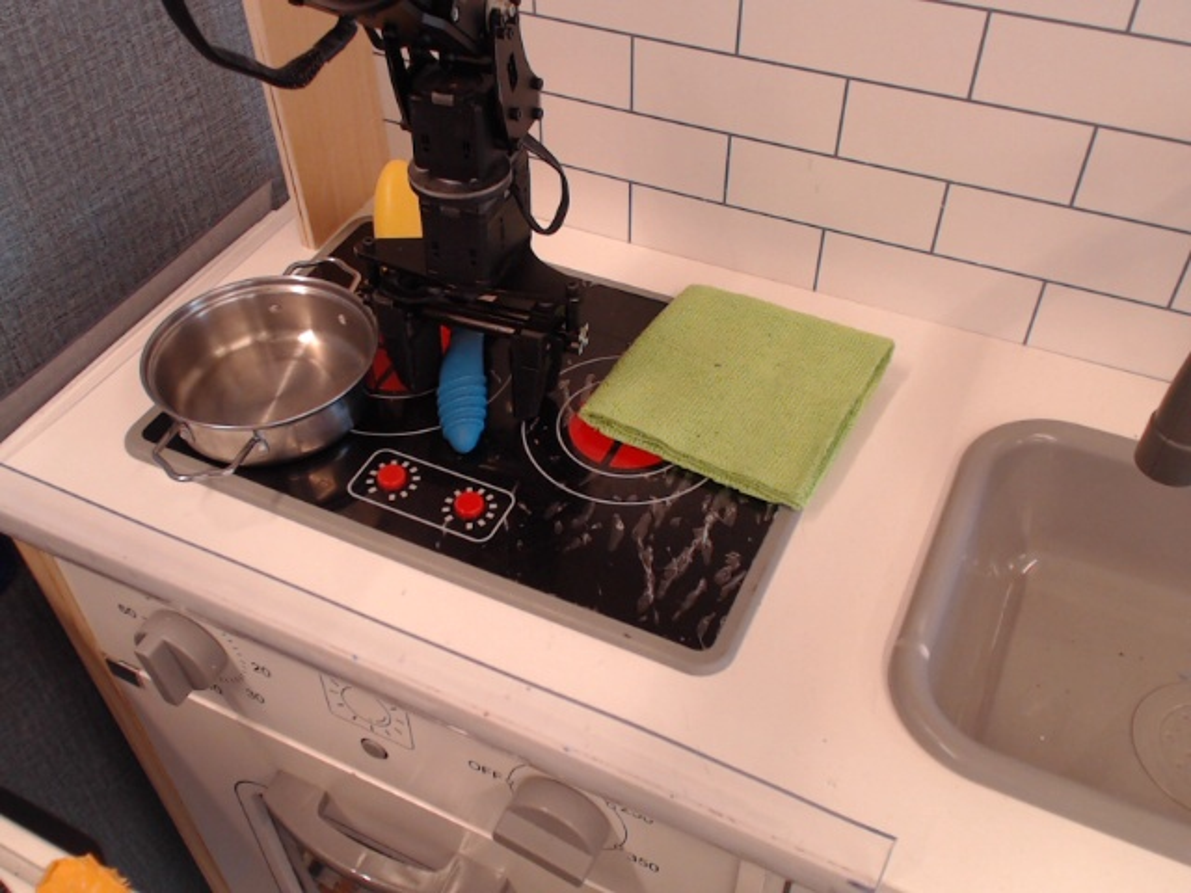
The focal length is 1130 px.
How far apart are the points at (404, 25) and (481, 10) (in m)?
0.031
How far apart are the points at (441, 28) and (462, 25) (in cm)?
1.3
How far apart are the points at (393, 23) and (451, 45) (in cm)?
2.2
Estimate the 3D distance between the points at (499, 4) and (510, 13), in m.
0.005
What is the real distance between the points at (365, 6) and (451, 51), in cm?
6.8
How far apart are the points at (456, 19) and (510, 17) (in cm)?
3.2
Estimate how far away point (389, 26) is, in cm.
36.0
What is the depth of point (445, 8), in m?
0.352
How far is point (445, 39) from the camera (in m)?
0.358
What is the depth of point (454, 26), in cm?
35.5
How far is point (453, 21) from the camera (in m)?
0.353
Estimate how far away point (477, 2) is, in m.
0.364
